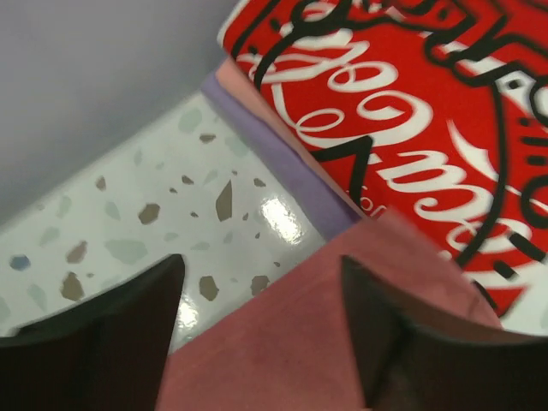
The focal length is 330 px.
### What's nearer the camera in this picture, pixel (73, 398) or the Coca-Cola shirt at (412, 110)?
pixel (73, 398)

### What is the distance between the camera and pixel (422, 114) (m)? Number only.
0.190

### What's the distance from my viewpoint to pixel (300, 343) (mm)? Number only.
228

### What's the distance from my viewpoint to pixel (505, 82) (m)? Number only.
0.196

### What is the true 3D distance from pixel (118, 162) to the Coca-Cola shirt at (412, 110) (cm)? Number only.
22.5

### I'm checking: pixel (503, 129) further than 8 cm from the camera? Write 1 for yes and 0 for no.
1

